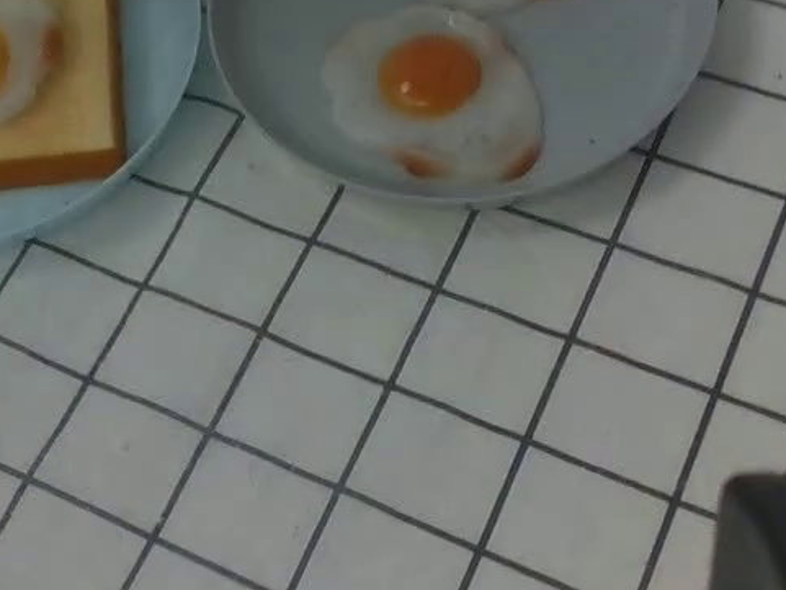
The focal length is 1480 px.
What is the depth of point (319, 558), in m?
0.466
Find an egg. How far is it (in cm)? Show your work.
Location: (430, 87)
Endpoints: (329, 94), (536, 94)
Apparent size = 536 - 329 = 207 px
True size ≈ 7.5 cm
Depth = focal length × true size / apparent size = 1480 × 7.5 / 207 = 53.6 cm
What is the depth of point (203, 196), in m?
0.542
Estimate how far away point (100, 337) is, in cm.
51.8
